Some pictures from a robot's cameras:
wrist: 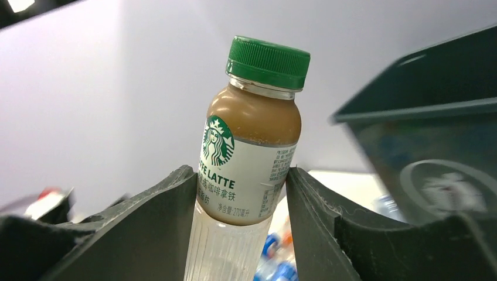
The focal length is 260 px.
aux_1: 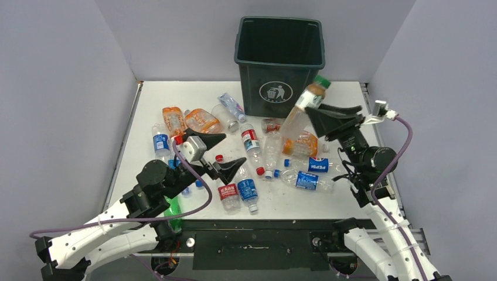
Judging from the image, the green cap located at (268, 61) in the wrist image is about 0.03 metres long.
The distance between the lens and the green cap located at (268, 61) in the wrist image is 0.10 metres.
